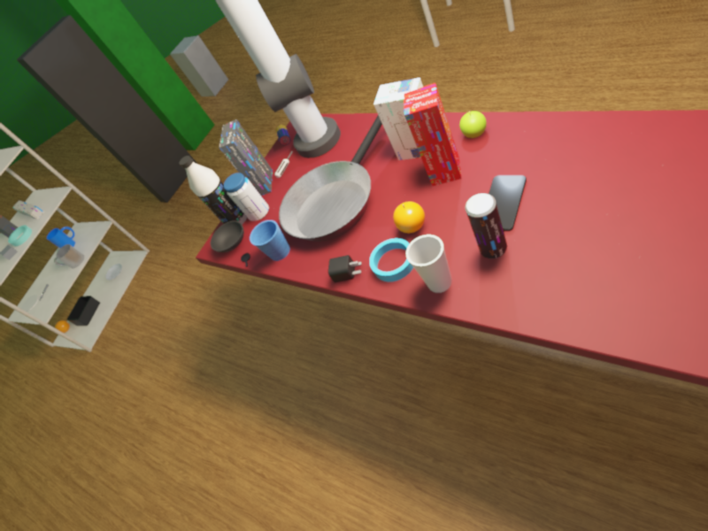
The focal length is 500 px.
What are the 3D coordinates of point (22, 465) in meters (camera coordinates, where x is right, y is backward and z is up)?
(-1.346, -2.027, -0.814)

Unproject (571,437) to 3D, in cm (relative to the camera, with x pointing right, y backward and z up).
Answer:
(56.7, -130.2, -44.9)

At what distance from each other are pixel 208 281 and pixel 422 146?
1.470 metres

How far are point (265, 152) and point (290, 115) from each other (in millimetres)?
1412

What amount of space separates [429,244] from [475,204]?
112 mm

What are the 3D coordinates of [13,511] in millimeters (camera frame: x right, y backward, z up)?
(-1298, -1904, -940)

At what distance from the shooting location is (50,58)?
2167mm

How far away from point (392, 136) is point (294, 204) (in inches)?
11.66

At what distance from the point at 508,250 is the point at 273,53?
0.702 m

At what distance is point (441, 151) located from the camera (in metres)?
1.048

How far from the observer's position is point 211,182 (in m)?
1.221

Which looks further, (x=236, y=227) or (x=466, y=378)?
(x=466, y=378)

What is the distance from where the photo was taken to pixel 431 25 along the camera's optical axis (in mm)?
2511

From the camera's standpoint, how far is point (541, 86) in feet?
6.943

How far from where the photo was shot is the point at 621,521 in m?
1.160

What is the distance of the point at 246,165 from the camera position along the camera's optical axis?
128.2 centimetres

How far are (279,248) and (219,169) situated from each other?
5.772 feet

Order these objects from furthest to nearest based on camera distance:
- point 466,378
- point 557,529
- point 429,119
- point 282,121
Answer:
point 282,121 > point 466,378 > point 557,529 > point 429,119

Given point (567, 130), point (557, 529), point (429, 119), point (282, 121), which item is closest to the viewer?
point (429, 119)

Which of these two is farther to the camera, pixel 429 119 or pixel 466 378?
pixel 466 378

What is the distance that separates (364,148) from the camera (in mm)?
1228

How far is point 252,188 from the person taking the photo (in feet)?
4.114
